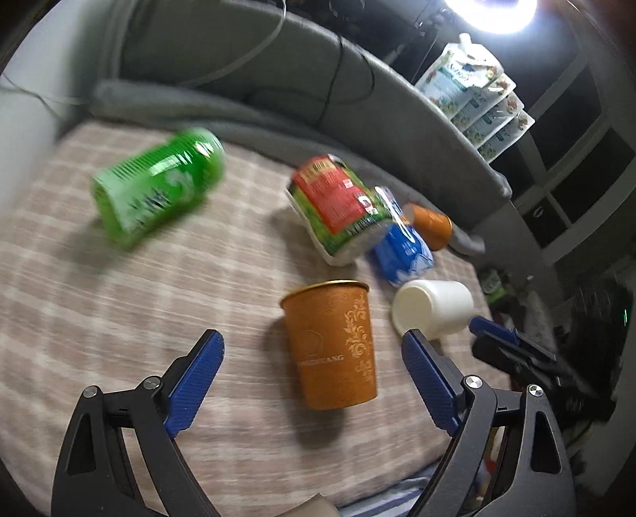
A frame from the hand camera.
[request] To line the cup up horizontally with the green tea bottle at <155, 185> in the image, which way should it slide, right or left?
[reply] left
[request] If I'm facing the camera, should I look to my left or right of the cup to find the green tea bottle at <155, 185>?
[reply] right
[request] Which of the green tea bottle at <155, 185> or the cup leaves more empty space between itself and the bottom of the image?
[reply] the green tea bottle
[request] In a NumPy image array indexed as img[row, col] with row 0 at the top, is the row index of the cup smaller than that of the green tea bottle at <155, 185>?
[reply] no
